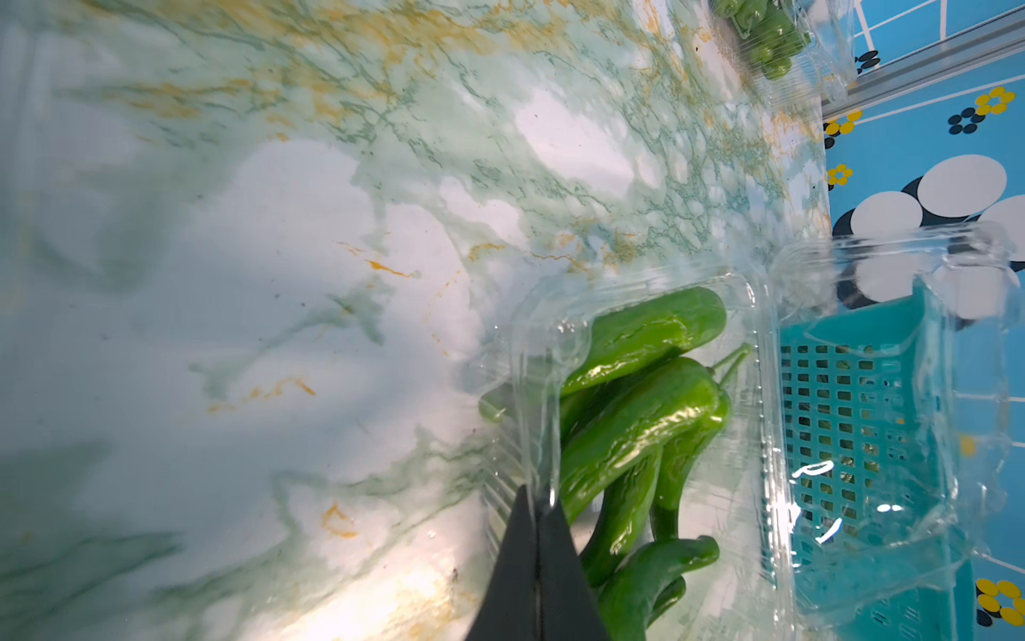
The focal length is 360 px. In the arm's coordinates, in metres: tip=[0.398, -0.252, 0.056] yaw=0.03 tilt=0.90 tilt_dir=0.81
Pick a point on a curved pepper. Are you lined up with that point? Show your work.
Curved pepper: pixel (678, 321)
Going straight down, the gripper lands at: (448, 463)
Error right in the picture ≈ 0.070 m
Error up in the picture ≈ 0.048 m
Picture right, in the arm's axes = (cos(yaw), sin(yaw)) = (cos(0.03), sin(0.03)) = (1.000, 0.030)
Picture up, in the arm's axes = (-sin(yaw), cos(yaw)) = (-0.030, 1.000)
Move = error right × picture right + error up × picture up = 0.070 × (1.000, 0.030) + 0.048 × (-0.030, 1.000) = (0.069, 0.050) m
Target = tip + move = (0.398, -0.252) + (0.069, 0.050) = (0.467, -0.202) m
Length of the move = √(0.069² + 0.050²) = 0.085 m
Lined up (within 0.02 m)? 0.085 ≥ 0.02, so no
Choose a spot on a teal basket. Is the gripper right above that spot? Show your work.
Teal basket: pixel (841, 419)
Going straight down, the gripper lands at: (448, 463)
Error right in the picture ≈ 0.281 m
Error up in the picture ≈ -0.013 m (measured parallel to the ground, though from here the point appears above the landing spot)
Picture right, in the arm's axes = (cos(yaw), sin(yaw)) = (cos(0.03), sin(0.03)) = (1.000, 0.030)
Picture up, in the arm's axes = (-sin(yaw), cos(yaw)) = (-0.030, 1.000)
Move = error right × picture right + error up × picture up = 0.281 × (1.000, 0.030) + (-0.013) × (-0.030, 1.000) = (0.281, -0.005) m
Target = tip + move = (0.398, -0.252) + (0.281, -0.005) = (0.679, -0.257) m
Length of the move = √(0.281² + (-0.005)²) = 0.281 m
Lined up (within 0.02 m)? 0.281 ≥ 0.02, so no
